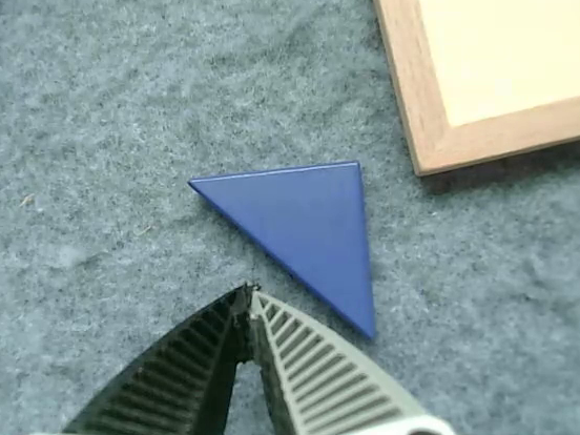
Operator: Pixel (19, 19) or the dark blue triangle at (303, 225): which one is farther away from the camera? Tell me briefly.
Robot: The more distant is pixel (19, 19).
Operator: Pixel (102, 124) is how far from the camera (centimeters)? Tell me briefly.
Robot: Looks like 14.3 cm.
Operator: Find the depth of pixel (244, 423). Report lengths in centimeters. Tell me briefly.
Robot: 13.0 cm.
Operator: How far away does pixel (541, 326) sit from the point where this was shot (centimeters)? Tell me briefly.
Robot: I'd say 12.0 cm.
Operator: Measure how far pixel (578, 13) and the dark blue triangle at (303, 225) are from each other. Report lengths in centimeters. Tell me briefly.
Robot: Around 8.8 cm, point to point.
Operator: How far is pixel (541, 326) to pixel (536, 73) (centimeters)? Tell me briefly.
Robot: I get 6.4 cm.
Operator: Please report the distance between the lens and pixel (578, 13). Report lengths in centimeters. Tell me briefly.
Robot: It's 12.4 cm away.
